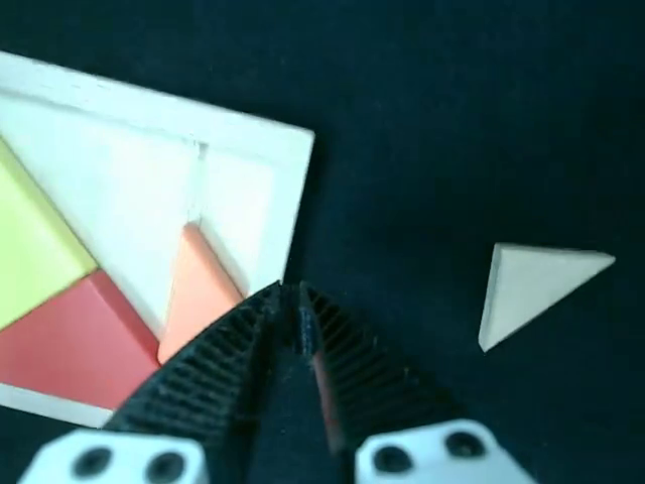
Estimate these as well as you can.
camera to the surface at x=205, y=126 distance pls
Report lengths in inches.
About 5.6 inches.

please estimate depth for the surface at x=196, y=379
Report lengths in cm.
About 9.3 centimetres.

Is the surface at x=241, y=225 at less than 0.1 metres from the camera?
No.

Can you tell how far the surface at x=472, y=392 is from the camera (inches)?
About 6.5 inches.

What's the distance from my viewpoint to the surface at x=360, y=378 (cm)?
About 9.5 centimetres.

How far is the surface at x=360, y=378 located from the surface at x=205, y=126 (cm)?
About 9.0 centimetres.

